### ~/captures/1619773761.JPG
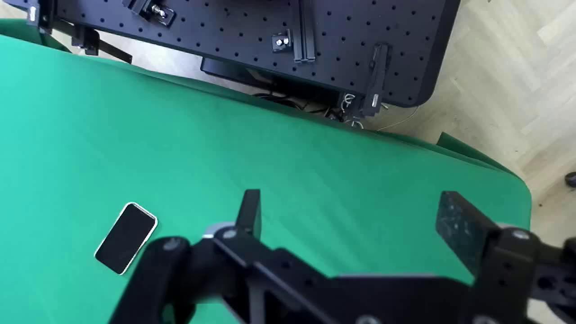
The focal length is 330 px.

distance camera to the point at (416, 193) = 66.6 cm
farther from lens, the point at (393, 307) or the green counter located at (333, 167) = the green counter located at (333, 167)
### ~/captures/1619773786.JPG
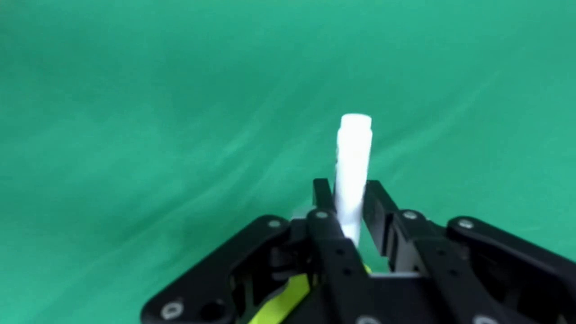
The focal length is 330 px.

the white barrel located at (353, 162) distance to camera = 15.1 cm
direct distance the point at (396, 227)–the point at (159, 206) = 21.5 cm
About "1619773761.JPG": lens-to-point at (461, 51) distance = 144.6 cm
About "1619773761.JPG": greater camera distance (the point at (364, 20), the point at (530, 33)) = the point at (530, 33)
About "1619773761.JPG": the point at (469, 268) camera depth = 13.4 cm
